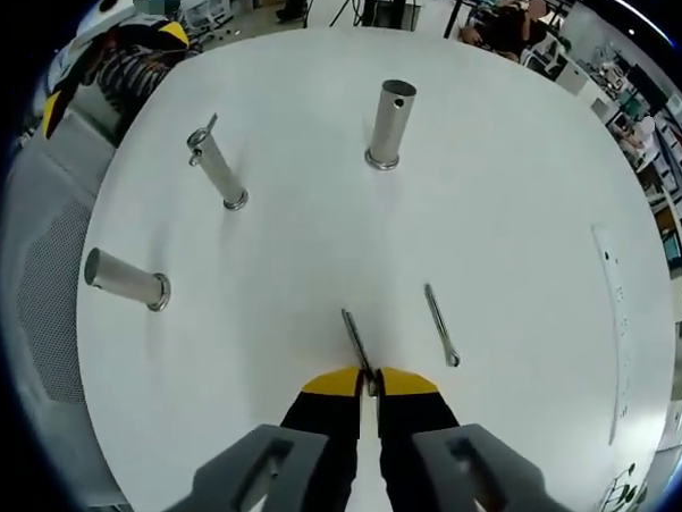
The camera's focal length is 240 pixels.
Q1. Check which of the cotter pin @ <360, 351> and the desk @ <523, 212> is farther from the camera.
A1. The desk.

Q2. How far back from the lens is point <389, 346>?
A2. 12.3cm.

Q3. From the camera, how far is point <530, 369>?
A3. 11.5cm.

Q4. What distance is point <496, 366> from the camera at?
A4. 11.8cm.

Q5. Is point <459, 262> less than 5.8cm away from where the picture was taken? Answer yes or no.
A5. No.

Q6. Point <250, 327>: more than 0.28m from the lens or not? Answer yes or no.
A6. No.

